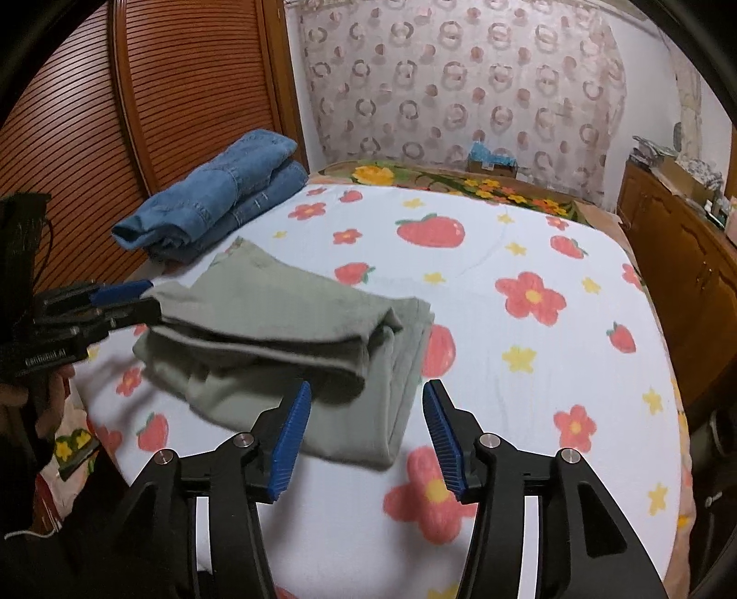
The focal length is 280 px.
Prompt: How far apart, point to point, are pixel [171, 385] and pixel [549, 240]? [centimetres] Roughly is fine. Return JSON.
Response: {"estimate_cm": 39}

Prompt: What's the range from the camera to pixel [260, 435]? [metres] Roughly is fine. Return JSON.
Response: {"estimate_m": 0.08}

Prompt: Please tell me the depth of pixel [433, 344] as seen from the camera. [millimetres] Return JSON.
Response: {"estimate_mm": 195}

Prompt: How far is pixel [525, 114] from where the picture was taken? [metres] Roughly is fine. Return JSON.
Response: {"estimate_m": 1.24}

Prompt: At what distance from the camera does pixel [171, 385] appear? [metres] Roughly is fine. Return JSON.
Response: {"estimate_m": 0.18}

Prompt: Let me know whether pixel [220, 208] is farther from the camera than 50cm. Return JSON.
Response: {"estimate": false}

